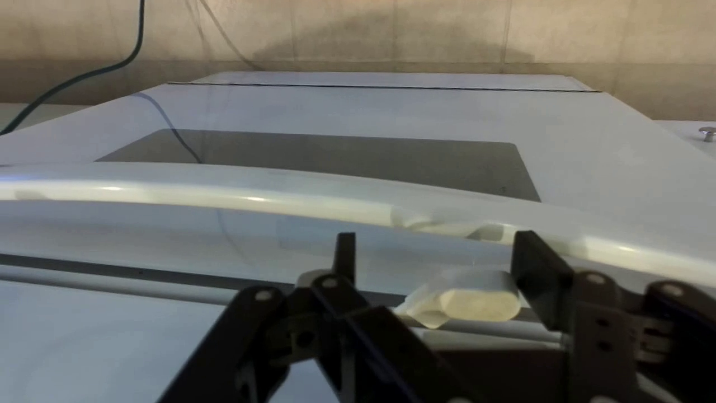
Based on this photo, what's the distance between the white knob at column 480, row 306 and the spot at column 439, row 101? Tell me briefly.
Roughly 48.9cm in a straight line.
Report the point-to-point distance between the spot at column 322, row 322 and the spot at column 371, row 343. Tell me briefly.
2.7cm
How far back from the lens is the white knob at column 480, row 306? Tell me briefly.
Maybe 16.1cm.
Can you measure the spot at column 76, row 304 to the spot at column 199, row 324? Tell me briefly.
6.7cm
